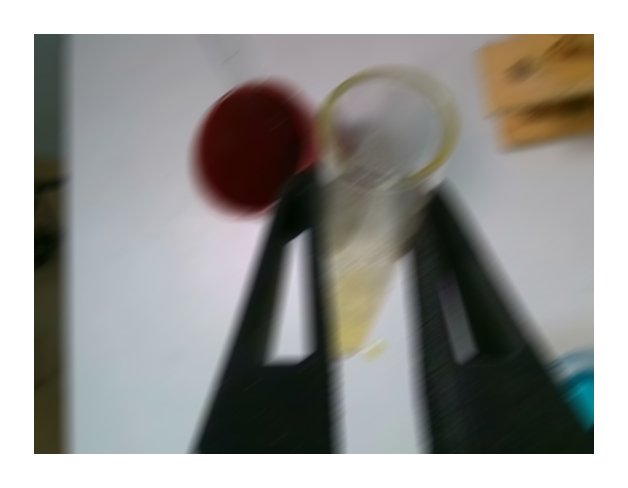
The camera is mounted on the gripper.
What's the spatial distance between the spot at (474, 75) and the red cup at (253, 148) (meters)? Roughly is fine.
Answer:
roughly 0.16 m
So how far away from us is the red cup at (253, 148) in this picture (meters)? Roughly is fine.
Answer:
roughly 0.38 m
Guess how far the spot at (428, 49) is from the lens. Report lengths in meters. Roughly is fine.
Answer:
roughly 0.38 m
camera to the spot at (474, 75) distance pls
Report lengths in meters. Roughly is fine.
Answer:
roughly 0.37 m
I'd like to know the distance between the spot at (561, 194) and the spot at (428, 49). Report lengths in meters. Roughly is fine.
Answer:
roughly 0.14 m
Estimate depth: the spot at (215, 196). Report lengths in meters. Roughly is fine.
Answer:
roughly 0.34 m
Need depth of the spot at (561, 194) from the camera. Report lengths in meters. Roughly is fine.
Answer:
roughly 0.34 m
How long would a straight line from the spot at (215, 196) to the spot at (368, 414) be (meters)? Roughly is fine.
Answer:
roughly 0.18 m
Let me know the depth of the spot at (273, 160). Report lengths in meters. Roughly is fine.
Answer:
roughly 0.40 m
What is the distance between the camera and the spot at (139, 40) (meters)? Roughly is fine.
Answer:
roughly 0.51 m
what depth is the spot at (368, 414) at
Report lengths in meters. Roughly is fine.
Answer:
roughly 0.38 m
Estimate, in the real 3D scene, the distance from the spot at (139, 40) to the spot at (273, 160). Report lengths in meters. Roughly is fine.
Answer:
roughly 0.21 m
